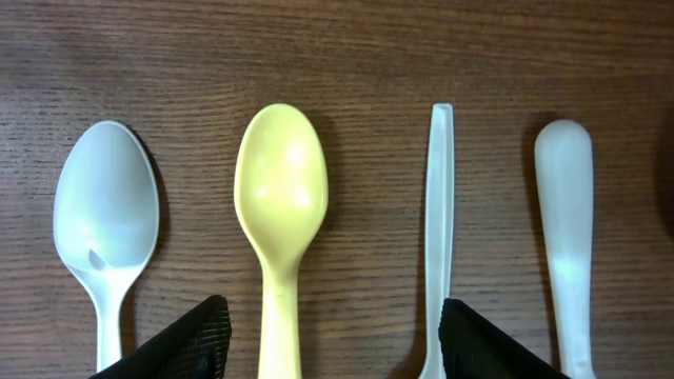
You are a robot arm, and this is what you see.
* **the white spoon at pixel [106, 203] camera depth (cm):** 12.3
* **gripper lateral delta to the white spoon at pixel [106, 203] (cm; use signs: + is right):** -8.2
